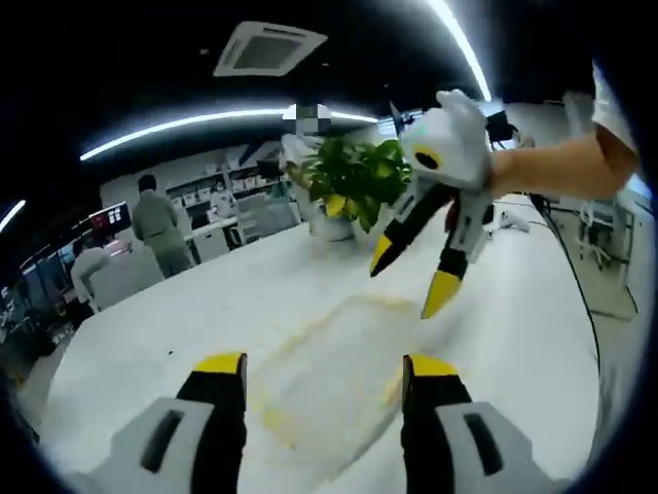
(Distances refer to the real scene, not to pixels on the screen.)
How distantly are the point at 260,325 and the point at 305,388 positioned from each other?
178 mm

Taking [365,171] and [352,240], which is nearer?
[365,171]

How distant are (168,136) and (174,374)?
5.103 metres

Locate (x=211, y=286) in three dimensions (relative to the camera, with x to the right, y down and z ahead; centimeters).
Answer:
(-36.5, 10.0, 61.6)

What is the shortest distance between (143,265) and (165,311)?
0.702m

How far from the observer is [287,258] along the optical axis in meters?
0.738

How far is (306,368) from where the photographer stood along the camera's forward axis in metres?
0.255

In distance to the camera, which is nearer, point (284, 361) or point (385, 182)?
point (284, 361)

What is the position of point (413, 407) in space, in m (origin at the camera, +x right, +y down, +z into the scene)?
(0.035, 0.060, 0.066)

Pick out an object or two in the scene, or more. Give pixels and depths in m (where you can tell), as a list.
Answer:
- white table [144, 351]
- leafy potted plant [354, 180]: 0.519 m
- clear plastic food container [340, 360]

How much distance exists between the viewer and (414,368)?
9.0 centimetres

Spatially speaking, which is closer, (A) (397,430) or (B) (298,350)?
(A) (397,430)

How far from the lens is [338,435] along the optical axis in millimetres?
154

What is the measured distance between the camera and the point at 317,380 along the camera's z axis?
233 millimetres

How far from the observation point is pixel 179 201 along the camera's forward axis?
166.26 inches

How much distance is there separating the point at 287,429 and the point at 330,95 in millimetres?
4467

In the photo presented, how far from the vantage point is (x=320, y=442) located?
150mm

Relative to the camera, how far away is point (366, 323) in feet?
1.068
